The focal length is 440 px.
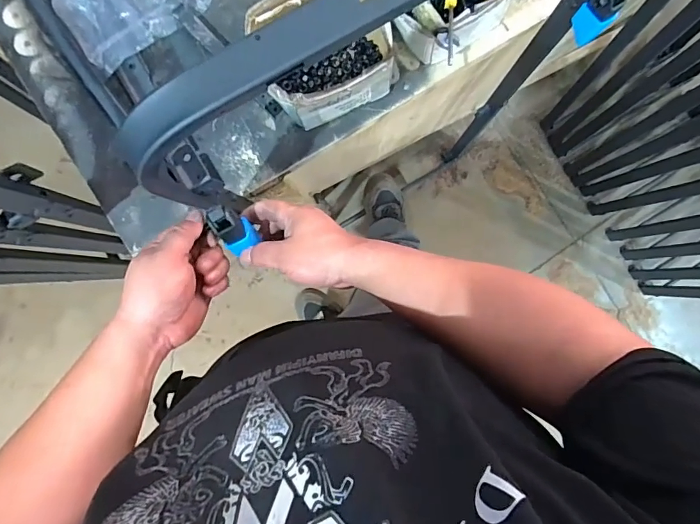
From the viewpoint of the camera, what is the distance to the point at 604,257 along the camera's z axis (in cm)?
146.9

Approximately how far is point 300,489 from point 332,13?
27.3 centimetres

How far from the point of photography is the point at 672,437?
23.1cm

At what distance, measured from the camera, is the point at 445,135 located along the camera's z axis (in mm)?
1363

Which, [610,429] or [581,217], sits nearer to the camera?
[610,429]

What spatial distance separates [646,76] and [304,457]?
107.7 centimetres

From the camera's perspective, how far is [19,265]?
22.17 inches

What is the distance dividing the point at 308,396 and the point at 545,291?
19.4cm

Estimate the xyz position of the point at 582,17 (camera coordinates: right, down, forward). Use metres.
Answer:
(0.285, -0.300, 0.497)

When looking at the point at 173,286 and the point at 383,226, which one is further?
the point at 383,226

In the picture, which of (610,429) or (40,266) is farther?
(40,266)

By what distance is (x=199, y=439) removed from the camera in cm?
30.4

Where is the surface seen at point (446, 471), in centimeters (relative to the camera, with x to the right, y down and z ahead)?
(5.1, 10.6, 23.1)

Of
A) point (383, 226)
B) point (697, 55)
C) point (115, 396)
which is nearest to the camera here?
point (115, 396)

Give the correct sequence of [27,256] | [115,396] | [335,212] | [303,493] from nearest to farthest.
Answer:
[303,493] → [115,396] → [27,256] → [335,212]

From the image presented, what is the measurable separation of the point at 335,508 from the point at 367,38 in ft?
1.757

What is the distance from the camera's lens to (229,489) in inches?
10.32

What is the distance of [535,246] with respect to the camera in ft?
4.702

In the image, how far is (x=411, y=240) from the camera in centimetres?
120.0

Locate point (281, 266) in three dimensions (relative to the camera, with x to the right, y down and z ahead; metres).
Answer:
(-0.066, 0.003, 0.442)

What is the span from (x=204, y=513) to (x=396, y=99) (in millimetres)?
508

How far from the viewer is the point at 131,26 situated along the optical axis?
1.818ft

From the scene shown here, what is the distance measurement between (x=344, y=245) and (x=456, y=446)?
23.0 cm
